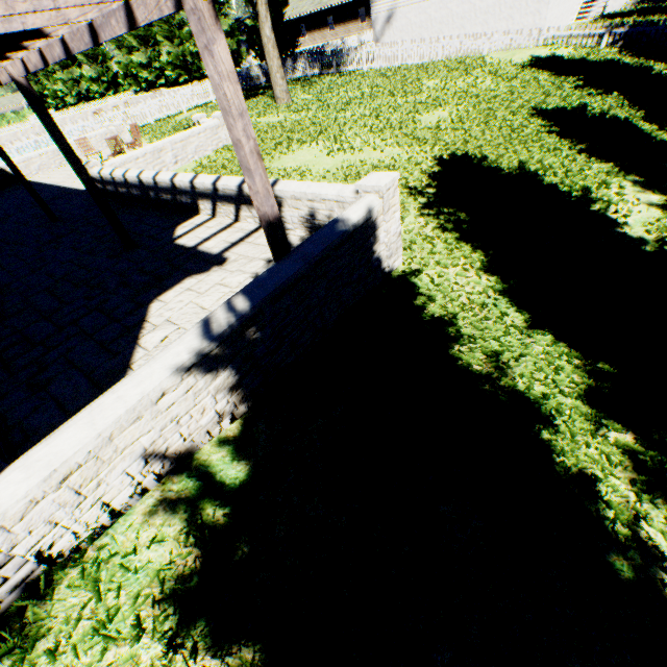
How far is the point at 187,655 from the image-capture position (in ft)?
7.13

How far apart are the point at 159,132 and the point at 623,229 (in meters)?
21.8

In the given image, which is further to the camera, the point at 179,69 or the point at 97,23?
the point at 179,69

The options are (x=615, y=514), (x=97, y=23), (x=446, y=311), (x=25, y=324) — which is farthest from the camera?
(x=25, y=324)

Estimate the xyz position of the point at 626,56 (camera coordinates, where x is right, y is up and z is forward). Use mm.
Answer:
(12151, 11460, 13812)

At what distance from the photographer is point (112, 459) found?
2.58 m

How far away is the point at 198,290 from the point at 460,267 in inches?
170

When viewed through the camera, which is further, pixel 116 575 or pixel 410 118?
pixel 410 118

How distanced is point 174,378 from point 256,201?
6.20ft

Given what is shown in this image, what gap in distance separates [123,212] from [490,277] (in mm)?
9230

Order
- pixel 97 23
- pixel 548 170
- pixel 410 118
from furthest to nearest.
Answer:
pixel 410 118 → pixel 548 170 → pixel 97 23

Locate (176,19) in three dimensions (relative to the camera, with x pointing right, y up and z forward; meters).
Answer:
(-15.36, 30.77, 32.66)

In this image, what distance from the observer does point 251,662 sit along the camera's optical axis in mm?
2193

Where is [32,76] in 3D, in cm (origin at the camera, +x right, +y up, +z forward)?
(-4897, 4184, 5431)

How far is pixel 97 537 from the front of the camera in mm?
2684

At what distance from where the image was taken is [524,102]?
11172mm

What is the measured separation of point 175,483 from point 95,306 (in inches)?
152

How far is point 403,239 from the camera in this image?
21.0ft

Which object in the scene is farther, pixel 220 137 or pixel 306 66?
pixel 306 66

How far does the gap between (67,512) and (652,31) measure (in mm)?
22970

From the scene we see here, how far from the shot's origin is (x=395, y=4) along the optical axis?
20125 millimetres

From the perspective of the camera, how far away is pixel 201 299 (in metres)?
4.95

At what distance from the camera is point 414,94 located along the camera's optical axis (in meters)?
13.6
